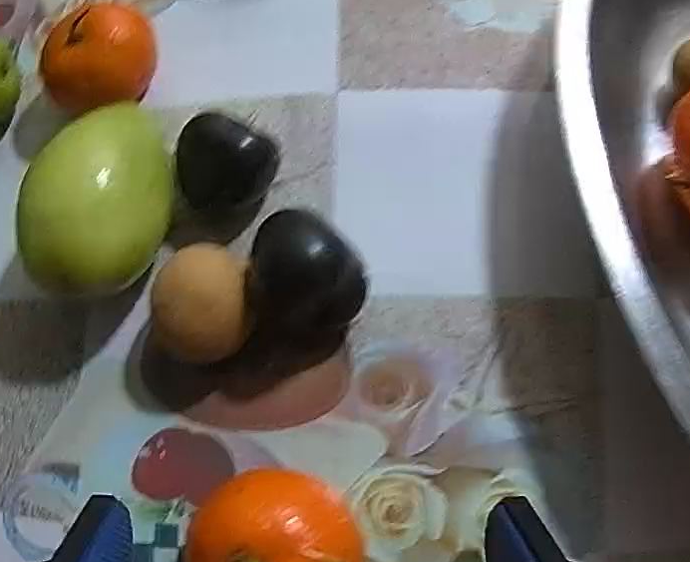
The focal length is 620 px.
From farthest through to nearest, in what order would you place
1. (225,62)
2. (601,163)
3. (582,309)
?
(225,62)
(582,309)
(601,163)

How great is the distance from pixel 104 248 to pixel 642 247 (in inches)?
5.05

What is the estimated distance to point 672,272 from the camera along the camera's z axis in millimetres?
143

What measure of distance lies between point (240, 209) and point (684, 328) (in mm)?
120

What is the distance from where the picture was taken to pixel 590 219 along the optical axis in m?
0.117

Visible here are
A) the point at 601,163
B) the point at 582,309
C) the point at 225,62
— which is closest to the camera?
the point at 601,163

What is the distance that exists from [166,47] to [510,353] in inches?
5.62

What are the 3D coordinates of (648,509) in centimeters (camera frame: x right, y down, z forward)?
(7.3, 5.2, 12.5)

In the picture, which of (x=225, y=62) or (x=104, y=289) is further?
(x=225, y=62)

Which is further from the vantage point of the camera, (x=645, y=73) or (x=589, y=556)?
(x=645, y=73)

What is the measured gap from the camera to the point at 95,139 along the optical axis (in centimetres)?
13.6

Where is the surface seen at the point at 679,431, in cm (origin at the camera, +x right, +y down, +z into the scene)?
(8.3, 3.4, 13.1)

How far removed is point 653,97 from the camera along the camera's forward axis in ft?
0.523

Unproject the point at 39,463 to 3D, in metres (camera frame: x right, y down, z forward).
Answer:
(-0.081, 0.047, 0.143)

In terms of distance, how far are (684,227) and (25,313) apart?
0.185 meters

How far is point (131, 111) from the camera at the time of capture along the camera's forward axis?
14.8 centimetres

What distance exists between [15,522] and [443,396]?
0.117m

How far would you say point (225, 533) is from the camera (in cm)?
10.5

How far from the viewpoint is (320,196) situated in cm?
16.1

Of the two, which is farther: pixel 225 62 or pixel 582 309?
pixel 225 62

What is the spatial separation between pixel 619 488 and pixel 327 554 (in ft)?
0.238

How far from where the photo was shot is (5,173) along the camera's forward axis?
178mm

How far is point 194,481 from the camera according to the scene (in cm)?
13.8
